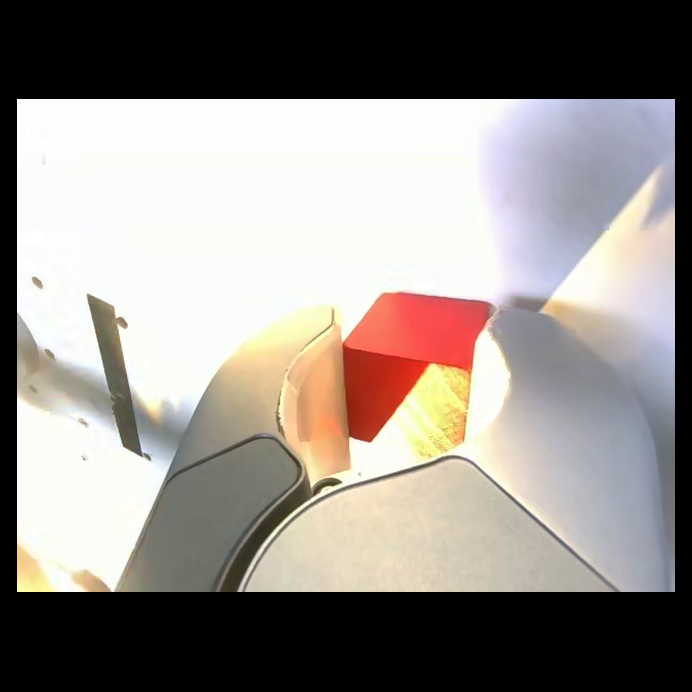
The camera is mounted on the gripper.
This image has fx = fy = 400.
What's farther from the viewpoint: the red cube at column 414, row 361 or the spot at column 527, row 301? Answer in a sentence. That's the spot at column 527, row 301.
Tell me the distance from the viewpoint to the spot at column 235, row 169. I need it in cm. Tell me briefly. 15.2cm.
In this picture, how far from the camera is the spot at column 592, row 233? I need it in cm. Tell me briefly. Somewhere near 11.8cm.
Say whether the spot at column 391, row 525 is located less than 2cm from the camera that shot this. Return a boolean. false
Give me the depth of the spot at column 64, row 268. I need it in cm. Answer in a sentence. The camera is 22.6cm from the spot at column 64, row 268.
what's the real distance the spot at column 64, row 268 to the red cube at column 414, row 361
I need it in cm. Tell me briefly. Straight line: 21.7cm.
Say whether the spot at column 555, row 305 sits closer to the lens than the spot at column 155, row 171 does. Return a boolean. true
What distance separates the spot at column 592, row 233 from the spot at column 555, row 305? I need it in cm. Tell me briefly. Straight line: 2.6cm.
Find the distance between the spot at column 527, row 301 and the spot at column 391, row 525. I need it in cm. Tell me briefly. ~10.6cm
